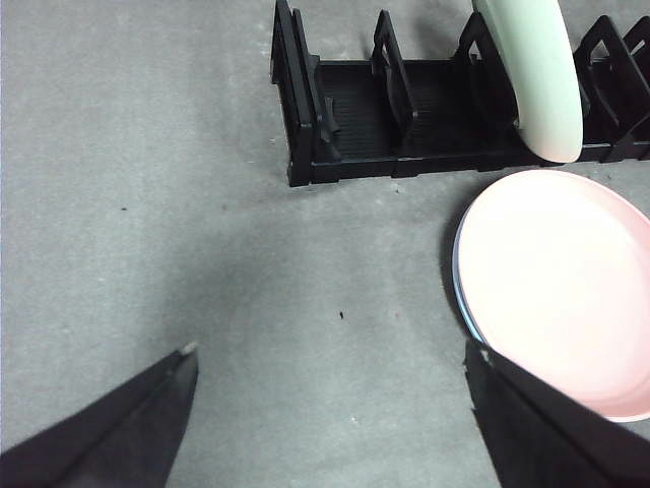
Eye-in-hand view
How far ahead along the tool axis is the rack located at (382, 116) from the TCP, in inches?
12.8
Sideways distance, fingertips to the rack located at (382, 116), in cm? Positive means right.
4.3
